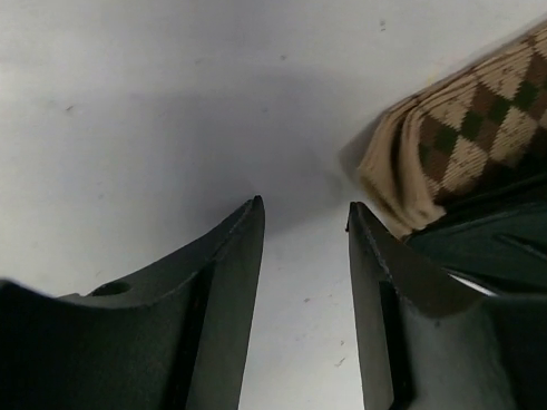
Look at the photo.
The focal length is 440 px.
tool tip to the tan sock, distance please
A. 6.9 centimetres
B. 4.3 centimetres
A
